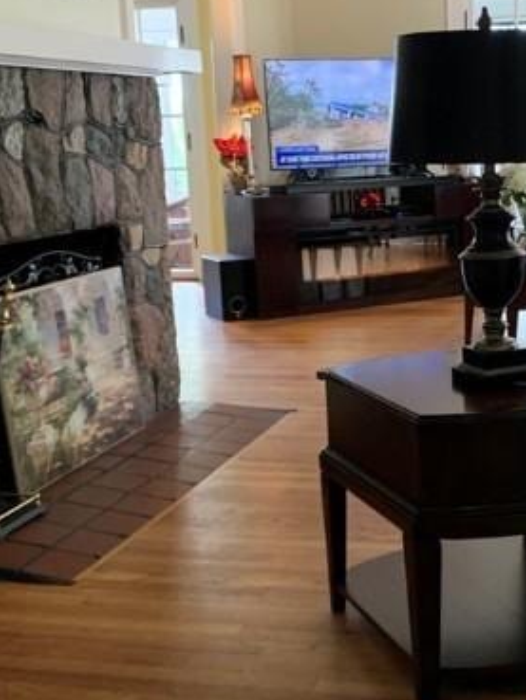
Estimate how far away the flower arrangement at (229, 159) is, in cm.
697.7
